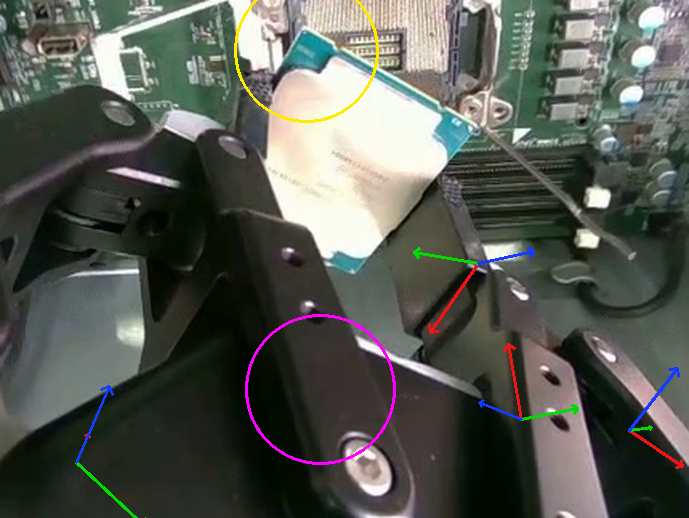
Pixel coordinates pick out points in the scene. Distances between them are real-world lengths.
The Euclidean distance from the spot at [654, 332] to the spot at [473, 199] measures 8.2 centimetres.
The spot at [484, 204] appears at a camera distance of 26.7 centimetres.
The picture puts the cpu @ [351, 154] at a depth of 14.8 centimetres.
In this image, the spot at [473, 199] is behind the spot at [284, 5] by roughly 5.8 centimetres.
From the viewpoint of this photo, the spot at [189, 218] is 10.9 centimetres away.
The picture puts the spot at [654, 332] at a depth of 24.6 centimetres.
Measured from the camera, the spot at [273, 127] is 14.3 centimetres away.
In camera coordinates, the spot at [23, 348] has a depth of 24.4 centimetres.
